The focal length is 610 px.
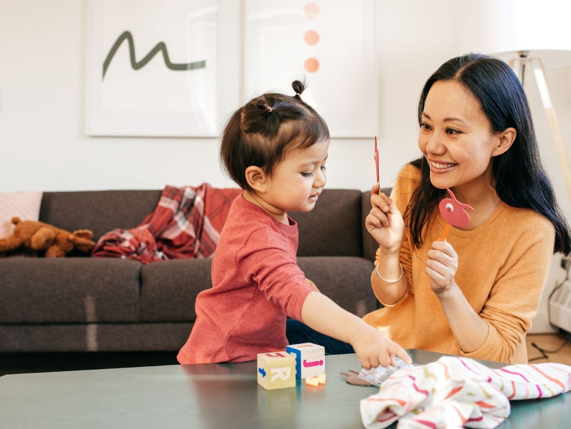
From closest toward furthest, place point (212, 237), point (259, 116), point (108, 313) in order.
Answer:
point (259, 116), point (108, 313), point (212, 237)

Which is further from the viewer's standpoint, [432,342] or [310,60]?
[310,60]

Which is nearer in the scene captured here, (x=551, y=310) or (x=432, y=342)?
(x=432, y=342)

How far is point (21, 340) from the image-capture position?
2.57m

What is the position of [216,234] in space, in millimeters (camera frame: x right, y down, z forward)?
(-349, 103, 3132)

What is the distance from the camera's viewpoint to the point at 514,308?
1.23m

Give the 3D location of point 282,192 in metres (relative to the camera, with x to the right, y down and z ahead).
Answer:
(-0.01, -0.04, 1.15)

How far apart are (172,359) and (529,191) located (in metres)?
2.04

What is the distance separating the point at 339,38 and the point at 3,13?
6.25ft

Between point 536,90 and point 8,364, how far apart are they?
3.08m

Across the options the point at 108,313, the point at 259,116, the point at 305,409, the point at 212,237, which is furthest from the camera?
the point at 212,237

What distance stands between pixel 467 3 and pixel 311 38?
104cm

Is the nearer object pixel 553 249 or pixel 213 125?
pixel 553 249

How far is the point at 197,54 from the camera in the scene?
353cm

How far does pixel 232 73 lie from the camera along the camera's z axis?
3.55 metres

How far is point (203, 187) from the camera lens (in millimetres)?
3258

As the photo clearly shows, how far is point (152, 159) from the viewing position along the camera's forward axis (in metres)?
3.55

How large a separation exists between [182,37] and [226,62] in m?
0.28

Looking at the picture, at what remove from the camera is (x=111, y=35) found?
3.53m

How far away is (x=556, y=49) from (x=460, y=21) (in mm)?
1112

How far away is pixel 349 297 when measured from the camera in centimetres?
249

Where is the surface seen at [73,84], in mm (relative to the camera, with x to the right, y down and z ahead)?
(-1207, -742, 3562)

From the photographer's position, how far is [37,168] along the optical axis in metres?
3.56
